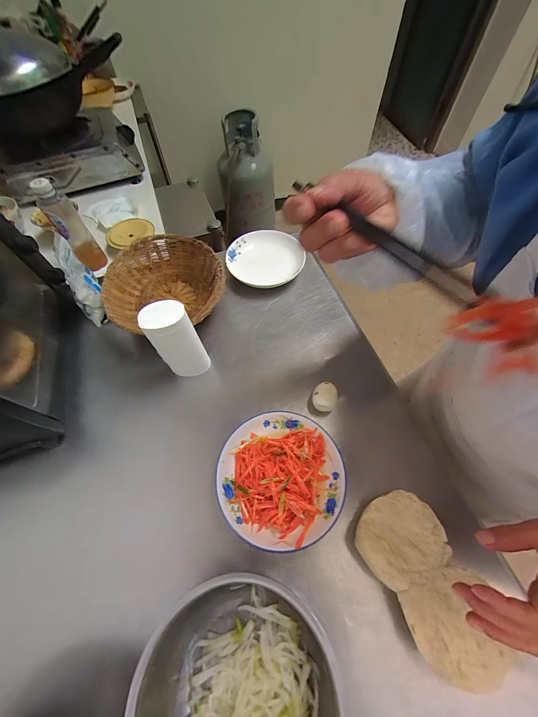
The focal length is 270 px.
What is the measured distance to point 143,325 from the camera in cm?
37.6

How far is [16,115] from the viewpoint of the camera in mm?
588

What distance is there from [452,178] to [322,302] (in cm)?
33.2

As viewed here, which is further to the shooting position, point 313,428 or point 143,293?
point 143,293

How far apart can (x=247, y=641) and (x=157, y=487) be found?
0.759ft

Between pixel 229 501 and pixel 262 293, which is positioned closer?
pixel 229 501

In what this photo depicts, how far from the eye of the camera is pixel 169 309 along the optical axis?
0.39 m

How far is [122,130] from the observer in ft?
2.61

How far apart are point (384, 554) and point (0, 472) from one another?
1.902 feet

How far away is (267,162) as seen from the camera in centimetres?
161.0

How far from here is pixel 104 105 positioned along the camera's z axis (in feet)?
2.82

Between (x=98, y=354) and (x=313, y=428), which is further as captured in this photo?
(x=98, y=354)

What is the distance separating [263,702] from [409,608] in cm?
19.3

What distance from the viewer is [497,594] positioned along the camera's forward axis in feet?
0.76

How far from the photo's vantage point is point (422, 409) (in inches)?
24.36

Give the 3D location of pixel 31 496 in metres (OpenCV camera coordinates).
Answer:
(-0.362, 0.211, 0.408)

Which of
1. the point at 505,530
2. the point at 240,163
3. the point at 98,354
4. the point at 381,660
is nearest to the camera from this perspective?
the point at 505,530

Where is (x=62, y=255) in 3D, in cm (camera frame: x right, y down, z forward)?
(-36.9, -18.5, 47.9)

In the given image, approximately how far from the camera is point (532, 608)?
21.4cm

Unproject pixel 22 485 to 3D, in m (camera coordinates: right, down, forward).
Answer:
(-0.381, 0.197, 0.413)

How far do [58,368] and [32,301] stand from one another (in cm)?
12.9

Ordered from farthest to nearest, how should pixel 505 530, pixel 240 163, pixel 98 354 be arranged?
pixel 240 163 → pixel 98 354 → pixel 505 530

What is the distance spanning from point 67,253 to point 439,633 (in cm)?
78.1
